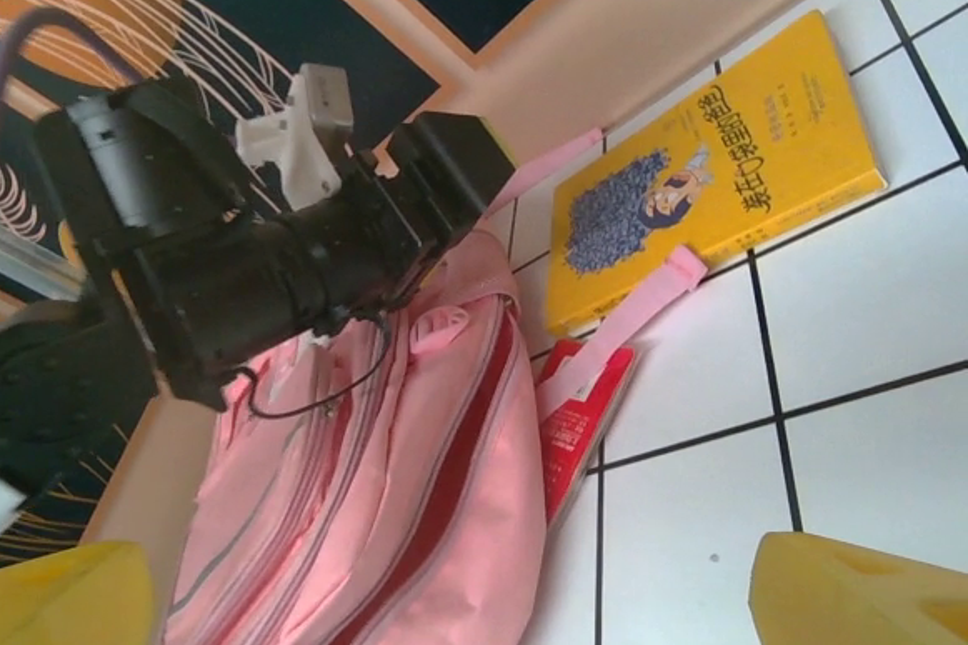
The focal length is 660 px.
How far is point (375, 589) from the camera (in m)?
0.32
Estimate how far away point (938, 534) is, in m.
0.23
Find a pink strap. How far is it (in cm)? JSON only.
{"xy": [680, 272], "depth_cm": 37.2}
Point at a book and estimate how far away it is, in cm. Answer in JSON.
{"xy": [765, 147], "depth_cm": 37.0}
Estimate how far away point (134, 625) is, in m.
0.09
